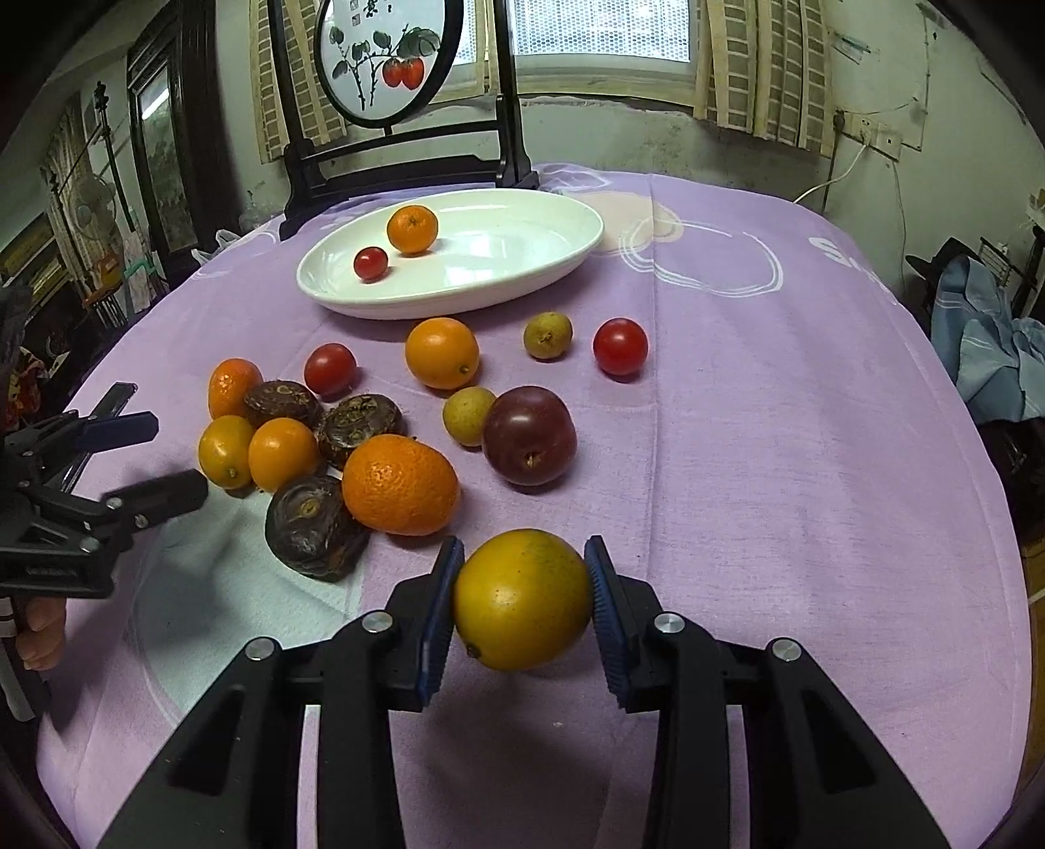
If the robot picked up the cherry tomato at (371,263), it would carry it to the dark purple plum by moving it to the right in the frame.
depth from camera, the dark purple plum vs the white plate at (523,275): closer
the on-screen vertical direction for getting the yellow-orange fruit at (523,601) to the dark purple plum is up
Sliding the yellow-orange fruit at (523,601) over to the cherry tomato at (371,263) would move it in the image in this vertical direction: up.
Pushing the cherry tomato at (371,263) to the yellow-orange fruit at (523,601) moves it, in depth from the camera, closer
